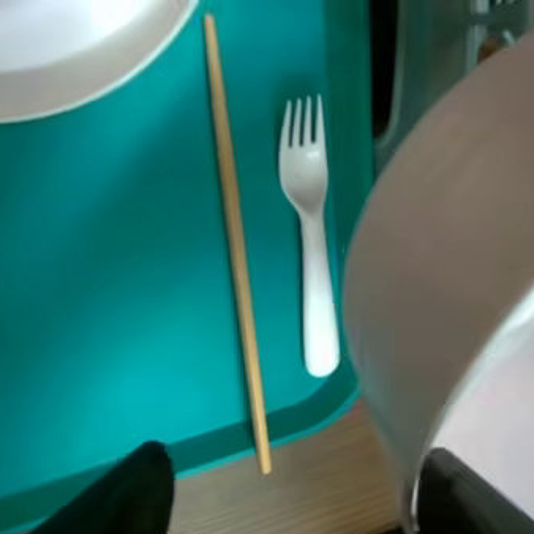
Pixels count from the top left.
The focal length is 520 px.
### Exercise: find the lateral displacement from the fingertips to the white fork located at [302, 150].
4mm to the right

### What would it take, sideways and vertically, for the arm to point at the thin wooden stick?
33mm to the left, 36mm up

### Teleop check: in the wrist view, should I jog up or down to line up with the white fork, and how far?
21mm up

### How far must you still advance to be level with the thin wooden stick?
167mm

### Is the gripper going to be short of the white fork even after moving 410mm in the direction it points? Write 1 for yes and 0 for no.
0

